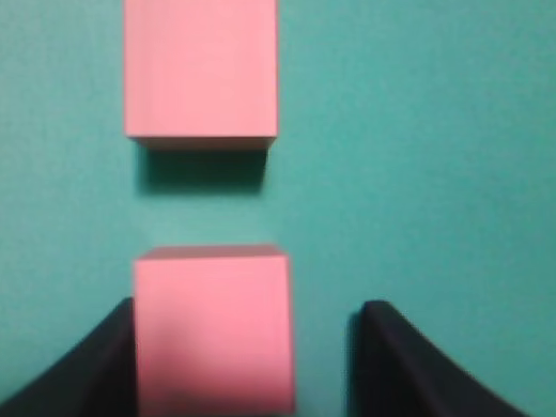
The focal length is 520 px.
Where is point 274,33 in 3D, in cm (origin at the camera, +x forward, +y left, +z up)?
(9.6, 0.1, 3.2)

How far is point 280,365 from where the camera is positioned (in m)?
0.095

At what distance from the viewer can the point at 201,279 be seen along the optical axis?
0.094 metres

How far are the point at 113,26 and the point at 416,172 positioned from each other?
0.271ft

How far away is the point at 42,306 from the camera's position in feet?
0.408

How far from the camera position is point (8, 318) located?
12.4 cm

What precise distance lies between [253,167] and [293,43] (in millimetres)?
33

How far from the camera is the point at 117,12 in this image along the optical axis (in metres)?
0.124

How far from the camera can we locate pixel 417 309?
13.4 centimetres

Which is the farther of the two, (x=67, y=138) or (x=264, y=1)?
(x=67, y=138)

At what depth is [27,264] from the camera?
0.405ft

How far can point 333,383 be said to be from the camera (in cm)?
13.2

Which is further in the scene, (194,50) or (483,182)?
(483,182)

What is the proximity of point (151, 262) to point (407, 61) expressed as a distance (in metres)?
0.082

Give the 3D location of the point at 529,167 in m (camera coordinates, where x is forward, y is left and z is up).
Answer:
(0.135, -0.063, 0.011)

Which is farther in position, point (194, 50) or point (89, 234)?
point (89, 234)

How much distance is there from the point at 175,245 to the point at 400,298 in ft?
0.187

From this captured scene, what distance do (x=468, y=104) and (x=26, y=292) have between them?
11.7 centimetres

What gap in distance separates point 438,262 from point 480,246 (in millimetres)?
11

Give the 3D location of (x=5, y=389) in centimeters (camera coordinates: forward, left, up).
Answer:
(12.5, 6.4, -4.3)

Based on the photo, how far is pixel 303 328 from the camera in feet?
0.432
